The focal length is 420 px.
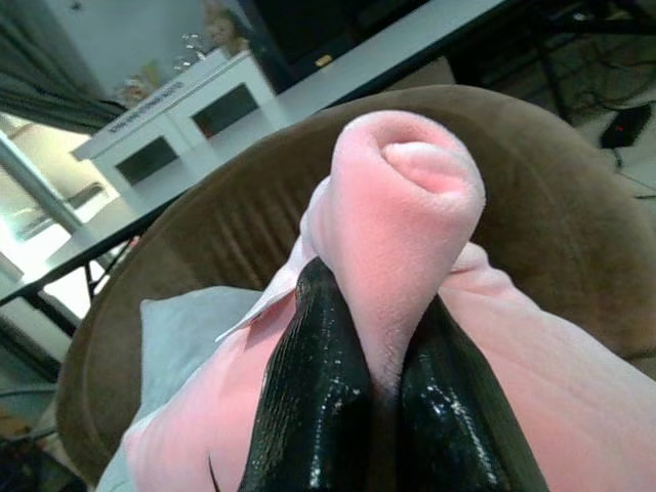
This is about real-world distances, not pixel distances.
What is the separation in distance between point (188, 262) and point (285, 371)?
74.5 cm

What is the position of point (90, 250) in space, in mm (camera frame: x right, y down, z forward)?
(-549, 17, 964)

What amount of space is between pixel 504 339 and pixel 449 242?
0.185 feet

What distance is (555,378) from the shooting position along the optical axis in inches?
3.85

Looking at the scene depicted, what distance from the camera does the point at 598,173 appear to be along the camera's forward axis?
0.44 m

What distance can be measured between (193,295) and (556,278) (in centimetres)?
51.3

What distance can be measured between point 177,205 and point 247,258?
0.19 meters

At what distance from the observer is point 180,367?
1.799 feet

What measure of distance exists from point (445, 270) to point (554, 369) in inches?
2.24

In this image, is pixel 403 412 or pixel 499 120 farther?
pixel 499 120

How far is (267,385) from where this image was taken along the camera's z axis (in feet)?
0.20

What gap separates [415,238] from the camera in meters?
0.06

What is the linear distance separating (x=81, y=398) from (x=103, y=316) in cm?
13.3

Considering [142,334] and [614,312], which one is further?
[142,334]

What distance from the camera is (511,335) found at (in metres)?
0.11

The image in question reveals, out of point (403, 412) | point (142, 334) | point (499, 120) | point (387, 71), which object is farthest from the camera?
point (387, 71)

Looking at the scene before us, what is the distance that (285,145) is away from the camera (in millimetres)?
747

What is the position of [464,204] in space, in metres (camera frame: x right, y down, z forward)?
(0.021, -0.006, 0.064)

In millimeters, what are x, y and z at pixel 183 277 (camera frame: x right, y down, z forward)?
(-260, 61, 753)

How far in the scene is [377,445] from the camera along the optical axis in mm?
62

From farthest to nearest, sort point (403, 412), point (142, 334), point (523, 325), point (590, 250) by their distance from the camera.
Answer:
1. point (142, 334)
2. point (590, 250)
3. point (523, 325)
4. point (403, 412)

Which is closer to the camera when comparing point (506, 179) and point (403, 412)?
point (403, 412)

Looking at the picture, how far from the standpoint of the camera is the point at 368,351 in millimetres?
63
